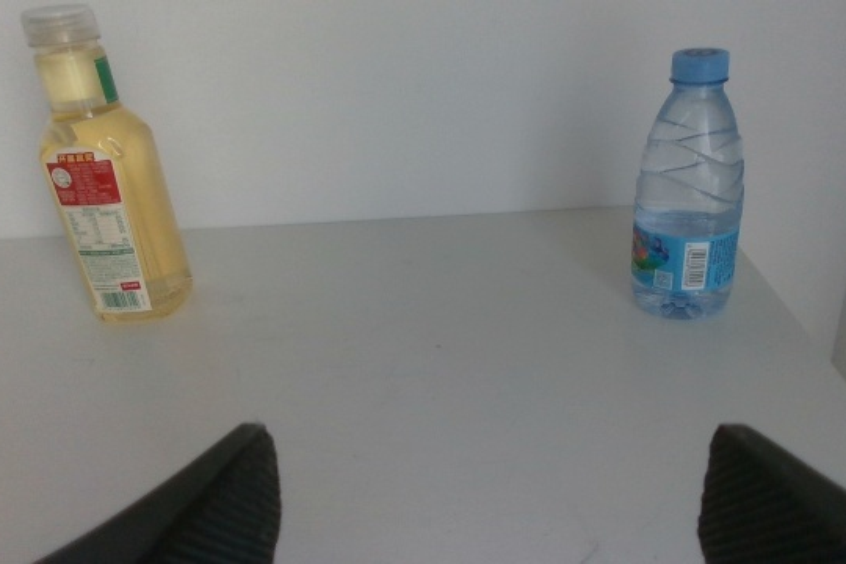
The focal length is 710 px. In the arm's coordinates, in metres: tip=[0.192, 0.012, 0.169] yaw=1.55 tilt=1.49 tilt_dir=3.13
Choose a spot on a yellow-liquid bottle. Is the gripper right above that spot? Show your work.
Yellow-liquid bottle: pixel (107, 173)
Going straight down, the gripper lands: below the picture
Gap right in the picture: about -0.232 m
Gap up in the picture: about 0.340 m
Picture right, in the arm's axes = (cos(yaw), sin(yaw)) = (cos(1.55), sin(1.55)) = (0.021, 1.000)
Picture up, in the arm's axes = (-sin(yaw), cos(yaw)) = (-1.000, 0.021)
Move = gap right * picture right + gap up * picture up = -0.232 * (0.021, 1.000) + 0.340 * (-1.000, 0.021) = (-0.345, -0.225) m
Target = tip + move = (0.192, 0.012) + (-0.345, -0.225) = (-0.153, -0.213) m
Distance to move = sqrt((-0.345)^2 + (-0.225)^2) = 0.412 m
Lined up (within 0.02 m)? 0.412 >= 0.02, so no
